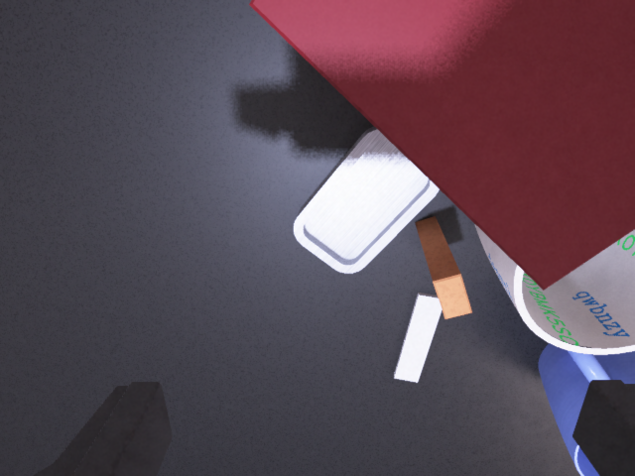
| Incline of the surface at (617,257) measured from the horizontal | 87° |
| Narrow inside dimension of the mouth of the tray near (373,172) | 0.04 m |
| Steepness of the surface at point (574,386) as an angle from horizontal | 85° |
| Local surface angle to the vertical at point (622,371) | 5° |
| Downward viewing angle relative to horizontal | 64° |
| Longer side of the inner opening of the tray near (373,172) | 0.08 m |
